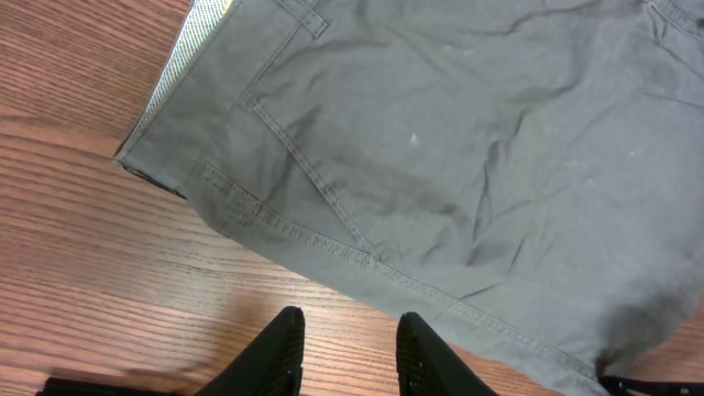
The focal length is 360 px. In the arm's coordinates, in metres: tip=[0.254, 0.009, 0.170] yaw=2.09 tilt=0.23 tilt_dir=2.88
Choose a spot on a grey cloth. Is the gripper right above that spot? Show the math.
Grey cloth: at (438, 147)
Where the gripper would land: (314, 179)
Error right in the image ≈ 0.090 m
Error up in the image ≈ 0.020 m
Image right, in the arm's axes = (cos(yaw), sin(yaw)) = (cos(2.09), sin(2.09)) = (-0.496, 0.868)
Image up, in the arm's axes = (-sin(yaw), cos(yaw)) = (-0.868, -0.496)
Move = error right × image right + error up × image up = 0.090 × (-0.496, 0.868) + 0.020 × (-0.868, -0.496) = (-0.062, 0.068) m
New position = tip + move = (0.254, 0.009) + (-0.062, 0.068) = (0.192, 0.077) m
Length of the move = √((-0.062)² + 0.068²) = 0.092 m
Lined up (within 0.02 m)? 0.092 ≥ 0.02, so no
